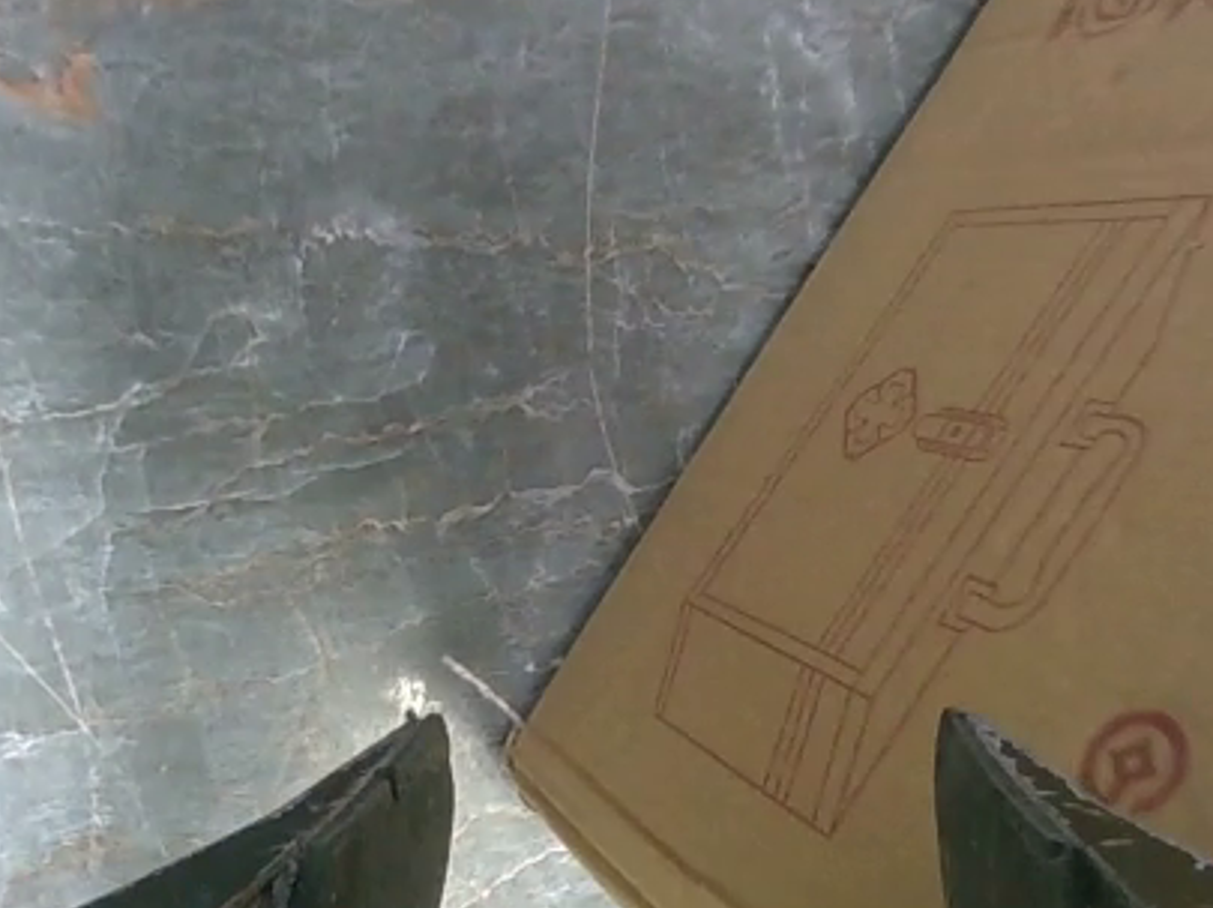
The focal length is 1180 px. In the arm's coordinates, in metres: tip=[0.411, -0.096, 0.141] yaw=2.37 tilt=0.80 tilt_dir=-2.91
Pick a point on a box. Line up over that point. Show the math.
Box: at (1190, 427)
Spot straight below the gripper: (412, 573)
Offset right in the picture ≈ 0.078 m
Offset up in the picture ≈ 0.038 m
Picture right, in the arm's axes = (cos(yaw), sin(yaw)) = (cos(2.37), sin(2.37)) = (-0.717, 0.697)
Picture up, in the arm's axes = (-sin(yaw), cos(yaw)) = (-0.697, -0.717)
Move = offset right × picture right + offset up × picture up = 0.078 × (-0.717, 0.697) + 0.038 × (-0.697, -0.717) = (-0.082, 0.027) m
Goal = tip + move = (0.411, -0.096) + (-0.082, 0.027) = (0.329, -0.069) m
Length of the move = √((-0.082)² + 0.027²) = 0.086 m
Already lined up (within 0.02 m)? 0.086 ≥ 0.02, so no
